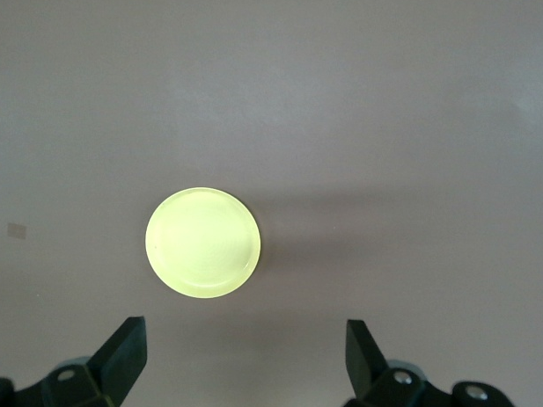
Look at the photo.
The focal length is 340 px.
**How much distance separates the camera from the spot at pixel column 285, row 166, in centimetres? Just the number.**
54.8

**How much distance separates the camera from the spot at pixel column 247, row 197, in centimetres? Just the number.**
55.5

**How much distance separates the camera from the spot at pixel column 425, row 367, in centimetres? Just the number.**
59.5

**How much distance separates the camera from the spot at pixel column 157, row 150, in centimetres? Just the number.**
54.3

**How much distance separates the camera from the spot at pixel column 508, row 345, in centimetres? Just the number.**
58.9

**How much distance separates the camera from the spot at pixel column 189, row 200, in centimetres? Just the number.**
55.2

